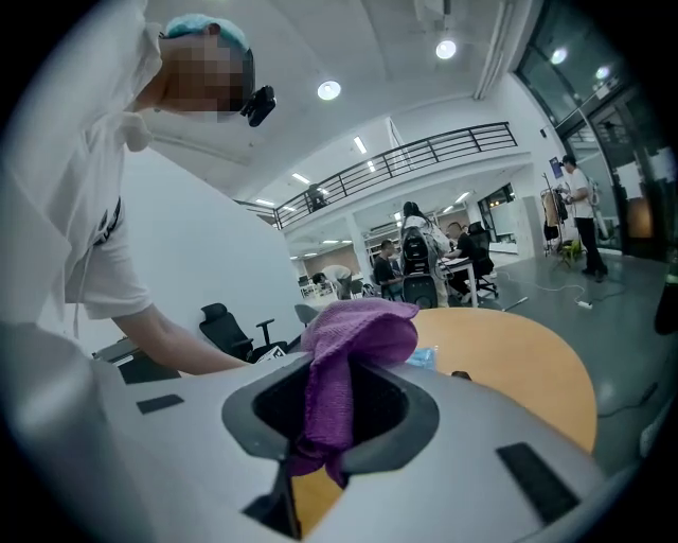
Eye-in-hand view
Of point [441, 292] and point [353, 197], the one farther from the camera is point [353, 197].
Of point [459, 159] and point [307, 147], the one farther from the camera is point [307, 147].
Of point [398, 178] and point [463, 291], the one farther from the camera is point [398, 178].
